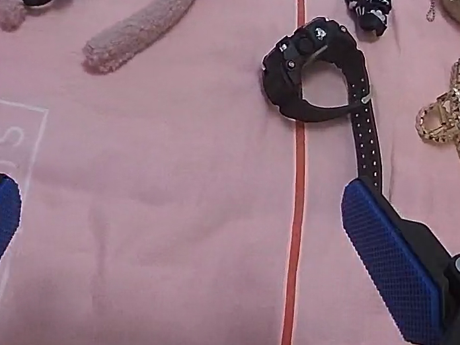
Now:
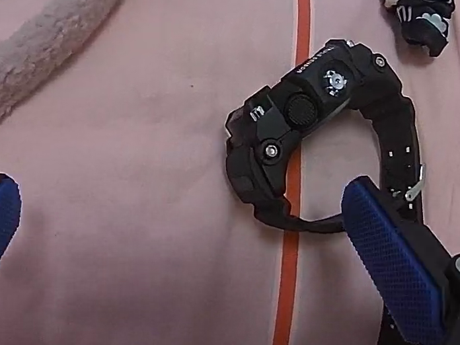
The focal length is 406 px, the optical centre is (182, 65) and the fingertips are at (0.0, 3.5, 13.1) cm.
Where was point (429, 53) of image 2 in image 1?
[375, 34]
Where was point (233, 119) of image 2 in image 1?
[268, 57]
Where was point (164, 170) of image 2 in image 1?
[228, 87]
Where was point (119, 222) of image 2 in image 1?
[203, 116]
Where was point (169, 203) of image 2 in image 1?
[231, 106]
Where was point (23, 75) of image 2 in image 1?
[148, 32]
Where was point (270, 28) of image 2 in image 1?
[283, 17]
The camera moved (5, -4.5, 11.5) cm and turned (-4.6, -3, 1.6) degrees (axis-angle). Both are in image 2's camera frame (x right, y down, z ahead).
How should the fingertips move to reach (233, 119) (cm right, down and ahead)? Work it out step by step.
In image 1: (268, 57)
Lens distortion: small
Corrected for the turn = (268, 57) rotated by (4.6, 3, -1.6) degrees = (290, 21)
Parallax in y = 21 − 119 = -98 px
Pixels from centre = 21 − 65 = -44 px
Depth = (focal length × move down − pixels from centre × move ahead) / parallax = (406 × (-4.5) − (-44) × 11.5) / (-98) = (-1827 − (-506)) / (-98) = -1321 / (-98) = 13.5 cm
Right of the camera = (x − centre x) × depth / focal length = (233 − 182) × 13.5 / 406 = 1.7 cm
Down from the camera = (y − centre y) × depth / focal length = (119 − 65) × 13.5 / 406 = 1.8 cm
Offset = (right, down, depth) − fingertips = (1.7, 1.8, 13.5) − (0.0, 3.5, 13.1) = (1.7, -1.7, 0.4) cm
Is that point where the fingertips would close? maybe
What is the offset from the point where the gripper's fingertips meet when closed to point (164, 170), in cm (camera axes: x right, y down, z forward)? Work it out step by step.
In image 1: (228, 87)
Lens distortion: small
Corrected for the turn = (228, 87) rotated by (4.6, 3, -1.6) degrees = (250, 53)
Parallax in y = 53 − 170 = -117 px
Pixels from centre = 53 − 65 = -12 px
Depth = (focal length × move down − pixels from centre × move ahead) / parallax = (406 × (-4.5) − (-12) × 11.5) / (-117) = (-1827 − (-138)) / (-117) = -1689 / (-117) = 14.4 cm
Right of the camera = (x − centre x) × depth / focal length = (164 − 182) × 14.4 / 406 = -0.6 cm
Down from the camera = (y − centre y) × depth / focal length = (170 − 65) × 14.4 / 406 = 3.7 cm
Offset = (right, down, depth) − fingertips = (-0.6, 3.7, 14.4) − (0.0, 3.5, 13.1) = (-0.6, 0.2, 1.3) cm
Is that point where the fingertips would close? maybe
